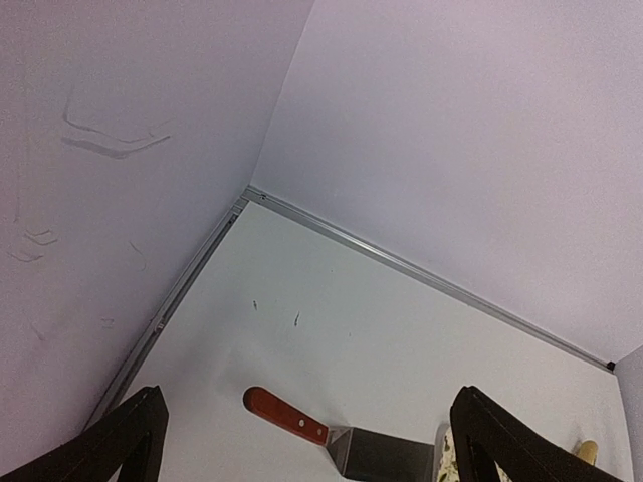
Q: distance from camera to pixel (x=253, y=309)? A rough figure will do.
A: 46cm
Q: Under 10cm from the camera, pixel (x=92, y=205)? Write 1 for yes and 0 for no.
A: 0
Q: What distance separates pixel (x=102, y=78) from the camera? A rough figure will do.
A: 14cm
Q: How much distance separates the camera from pixel (x=556, y=305)? A rough figure will do.
A: 63cm
Q: Who is nearer to the camera, pixel (x=515, y=158) or pixel (x=438, y=295)?
A: pixel (x=515, y=158)
